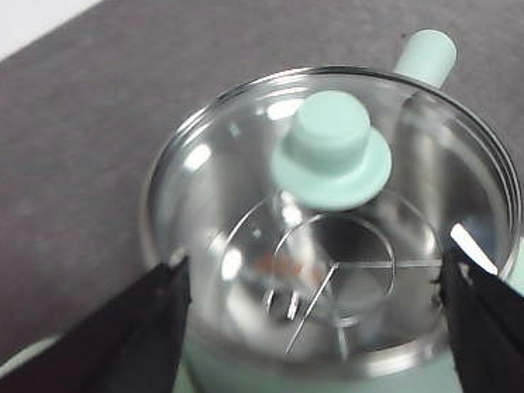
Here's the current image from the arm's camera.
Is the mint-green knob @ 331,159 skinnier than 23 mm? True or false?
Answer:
False
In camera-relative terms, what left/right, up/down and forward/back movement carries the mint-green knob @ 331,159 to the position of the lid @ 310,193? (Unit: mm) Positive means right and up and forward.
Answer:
(-8, -14, 5)
